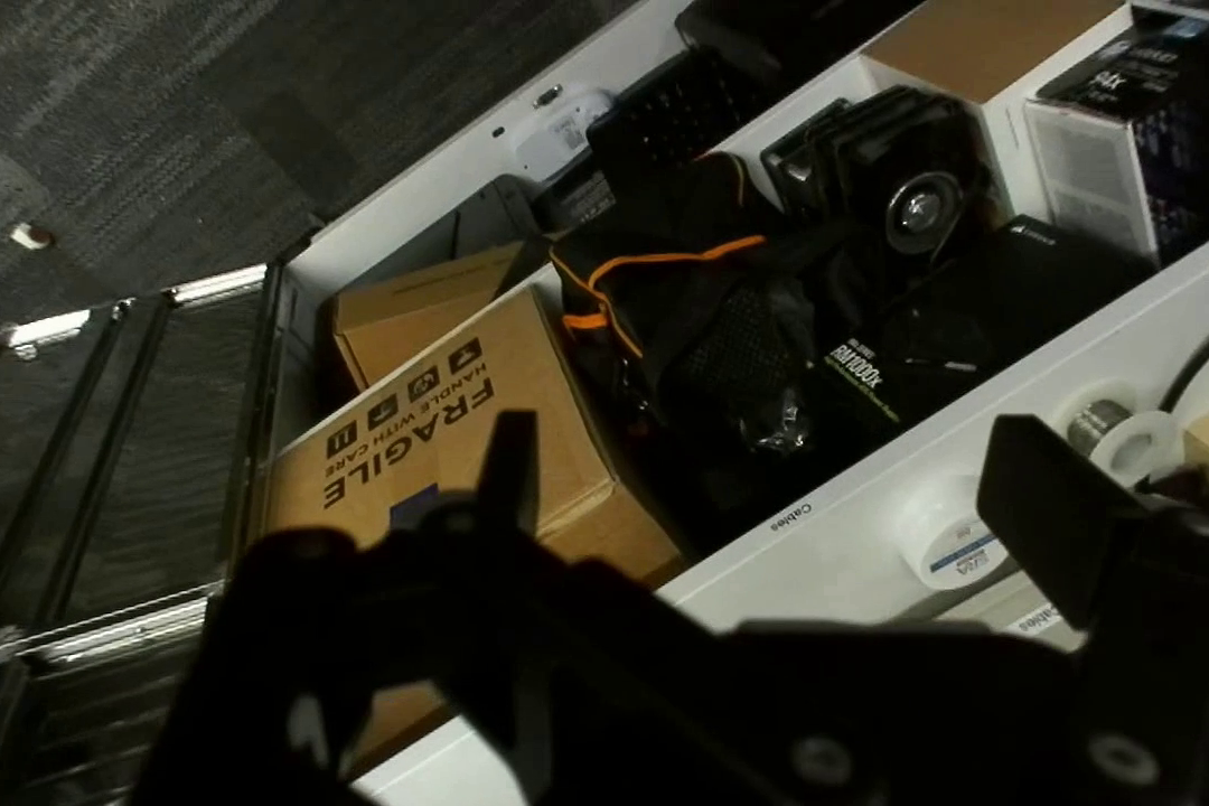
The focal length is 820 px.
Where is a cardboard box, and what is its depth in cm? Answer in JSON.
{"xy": [393, 451], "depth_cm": 73.5}
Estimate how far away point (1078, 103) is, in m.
0.58
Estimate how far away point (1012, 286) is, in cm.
62.5
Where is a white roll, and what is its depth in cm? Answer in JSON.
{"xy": [945, 541], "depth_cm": 45.8}
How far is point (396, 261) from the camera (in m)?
1.19
